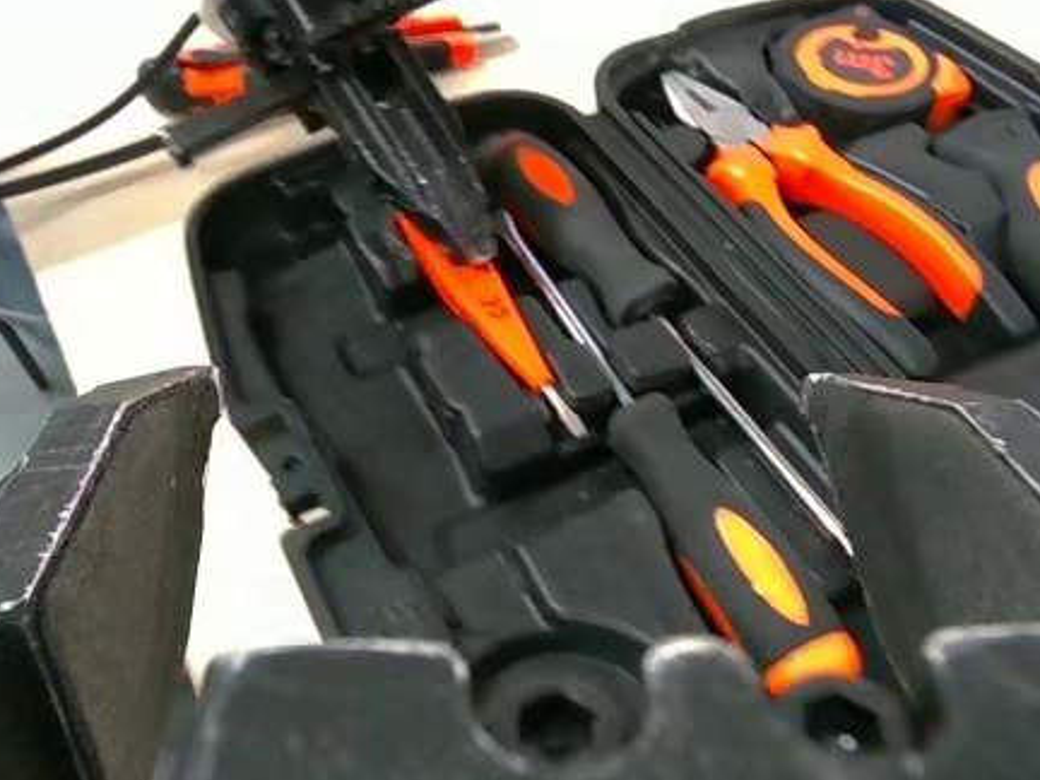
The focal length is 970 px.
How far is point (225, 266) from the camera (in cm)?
30.4
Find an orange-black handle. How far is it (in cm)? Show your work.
Pixel: (747, 581)
Edge pixels: (686, 580), (766, 522)
Size in pixels = sqrt((766 - 686)^2 + (580 - 522)^2) = 99 px
Physical size ≈ 2.3 cm
Depth = focal length * physical size / size in pixels = 970 * 2.3 / 99 = 22.5 cm
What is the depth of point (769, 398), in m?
0.258
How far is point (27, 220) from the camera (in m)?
0.354
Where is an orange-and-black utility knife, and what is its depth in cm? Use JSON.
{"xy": [764, 169], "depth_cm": 30.0}
